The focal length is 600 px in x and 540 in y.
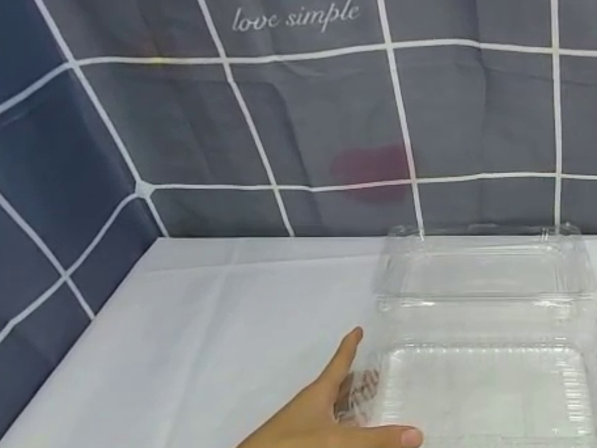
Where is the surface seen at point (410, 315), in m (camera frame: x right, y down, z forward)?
(0.106, 0.098, 0.572)

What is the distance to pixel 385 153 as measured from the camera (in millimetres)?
639

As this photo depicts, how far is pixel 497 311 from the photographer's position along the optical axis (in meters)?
0.556

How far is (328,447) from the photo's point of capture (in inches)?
15.35

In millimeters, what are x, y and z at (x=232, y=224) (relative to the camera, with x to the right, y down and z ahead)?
(-73, 1, 762)

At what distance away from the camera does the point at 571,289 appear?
22.18 inches

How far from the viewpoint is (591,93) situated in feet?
1.685

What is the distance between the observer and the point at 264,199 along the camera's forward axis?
0.721 metres

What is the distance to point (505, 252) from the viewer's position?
61.2 cm

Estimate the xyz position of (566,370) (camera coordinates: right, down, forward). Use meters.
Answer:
(0.227, 0.141, 0.481)

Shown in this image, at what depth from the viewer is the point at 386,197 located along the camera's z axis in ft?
2.226

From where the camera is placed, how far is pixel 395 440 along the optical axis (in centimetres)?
39.7
